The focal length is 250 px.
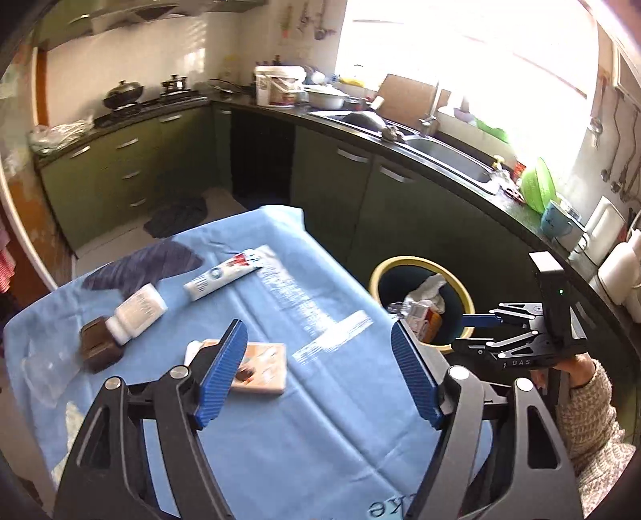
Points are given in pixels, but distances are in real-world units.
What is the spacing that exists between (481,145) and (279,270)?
1105 millimetres

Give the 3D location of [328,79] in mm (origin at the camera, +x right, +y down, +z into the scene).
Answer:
(63, -1125, 1210)

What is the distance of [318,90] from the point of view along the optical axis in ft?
3.377

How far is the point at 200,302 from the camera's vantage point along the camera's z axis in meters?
0.315

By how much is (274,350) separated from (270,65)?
196.6 centimetres

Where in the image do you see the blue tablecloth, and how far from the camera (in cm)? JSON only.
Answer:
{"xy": [320, 431], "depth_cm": 21.9}

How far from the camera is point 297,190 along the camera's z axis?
112.2 centimetres

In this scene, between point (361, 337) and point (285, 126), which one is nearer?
point (361, 337)

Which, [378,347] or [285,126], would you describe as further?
[285,126]

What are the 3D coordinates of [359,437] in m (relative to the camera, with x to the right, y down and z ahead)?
(0.045, 0.192, 0.218)

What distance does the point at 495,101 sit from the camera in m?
0.718

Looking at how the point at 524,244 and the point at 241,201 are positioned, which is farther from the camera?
the point at 241,201

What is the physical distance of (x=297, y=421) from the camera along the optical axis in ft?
0.737

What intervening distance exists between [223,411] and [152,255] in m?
0.265

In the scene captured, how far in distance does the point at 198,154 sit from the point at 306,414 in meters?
1.779

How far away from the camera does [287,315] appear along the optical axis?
1.063ft

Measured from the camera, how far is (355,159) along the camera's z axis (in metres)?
0.798

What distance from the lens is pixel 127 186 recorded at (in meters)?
1.205
